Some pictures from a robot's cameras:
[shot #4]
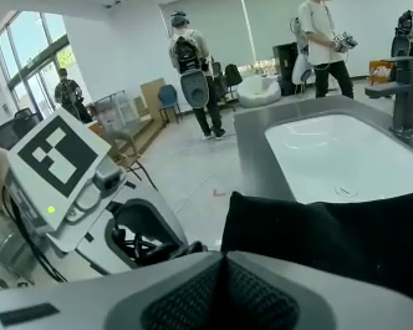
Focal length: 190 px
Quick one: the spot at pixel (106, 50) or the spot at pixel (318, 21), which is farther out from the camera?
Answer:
spot at pixel (106, 50)
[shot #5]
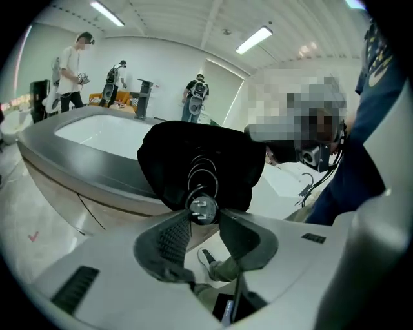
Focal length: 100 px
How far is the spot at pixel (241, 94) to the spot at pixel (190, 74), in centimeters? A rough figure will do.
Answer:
205
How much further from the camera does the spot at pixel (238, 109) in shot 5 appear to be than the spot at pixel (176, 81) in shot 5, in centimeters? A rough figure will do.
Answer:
105
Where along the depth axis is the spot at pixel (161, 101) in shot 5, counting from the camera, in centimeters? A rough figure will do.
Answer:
289
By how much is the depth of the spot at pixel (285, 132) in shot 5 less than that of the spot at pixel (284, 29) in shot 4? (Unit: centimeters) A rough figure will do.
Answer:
343
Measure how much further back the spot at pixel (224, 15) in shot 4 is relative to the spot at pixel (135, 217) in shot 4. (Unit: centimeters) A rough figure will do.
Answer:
331
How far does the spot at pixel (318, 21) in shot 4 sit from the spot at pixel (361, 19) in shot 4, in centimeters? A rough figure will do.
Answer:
289
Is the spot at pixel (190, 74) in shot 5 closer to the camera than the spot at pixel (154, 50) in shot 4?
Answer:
yes
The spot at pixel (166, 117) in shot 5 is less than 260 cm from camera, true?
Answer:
no
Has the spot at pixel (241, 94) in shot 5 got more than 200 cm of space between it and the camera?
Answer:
yes
